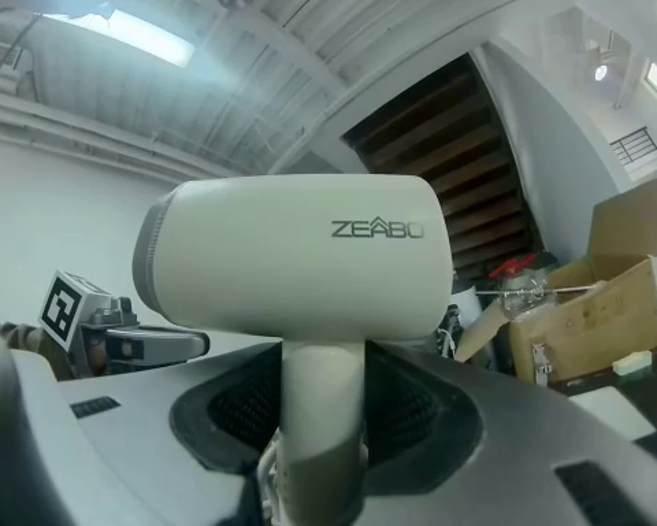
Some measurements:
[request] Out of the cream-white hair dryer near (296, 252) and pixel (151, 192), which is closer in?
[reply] The cream-white hair dryer near (296, 252), it seems.
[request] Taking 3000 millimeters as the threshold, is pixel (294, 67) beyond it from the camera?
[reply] No.
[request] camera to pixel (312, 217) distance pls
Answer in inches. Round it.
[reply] Maybe 3 inches.
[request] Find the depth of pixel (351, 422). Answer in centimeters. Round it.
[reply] Looks like 8 centimeters.
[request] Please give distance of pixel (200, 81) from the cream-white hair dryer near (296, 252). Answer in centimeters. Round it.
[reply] The distance is about 195 centimeters.
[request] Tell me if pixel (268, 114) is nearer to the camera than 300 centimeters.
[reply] Yes.
